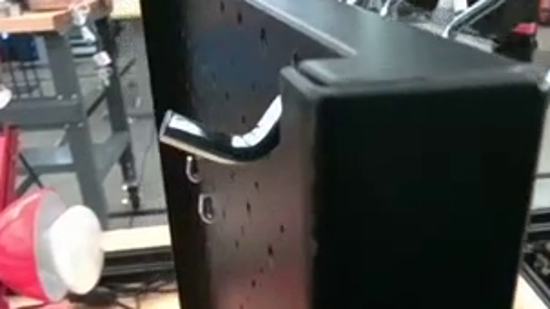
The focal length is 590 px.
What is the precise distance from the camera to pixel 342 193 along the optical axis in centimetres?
5.2

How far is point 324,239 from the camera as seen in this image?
53mm

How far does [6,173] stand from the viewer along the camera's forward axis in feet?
2.066

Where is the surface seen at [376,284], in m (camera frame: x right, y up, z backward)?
(0.010, -0.012, -0.055)

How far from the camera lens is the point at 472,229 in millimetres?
54

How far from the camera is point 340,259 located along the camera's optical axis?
2.13 inches

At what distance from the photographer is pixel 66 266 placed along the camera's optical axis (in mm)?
543

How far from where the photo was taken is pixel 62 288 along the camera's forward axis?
547 mm

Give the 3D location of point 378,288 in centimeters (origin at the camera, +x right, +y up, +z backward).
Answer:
(1.0, -1.3, -5.5)

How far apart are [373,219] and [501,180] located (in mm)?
12

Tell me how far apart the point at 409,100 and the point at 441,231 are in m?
0.013

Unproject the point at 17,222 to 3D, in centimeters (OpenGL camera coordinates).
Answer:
(-22.8, -6.2, -53.2)

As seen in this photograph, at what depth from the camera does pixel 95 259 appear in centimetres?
57.1

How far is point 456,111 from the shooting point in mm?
50
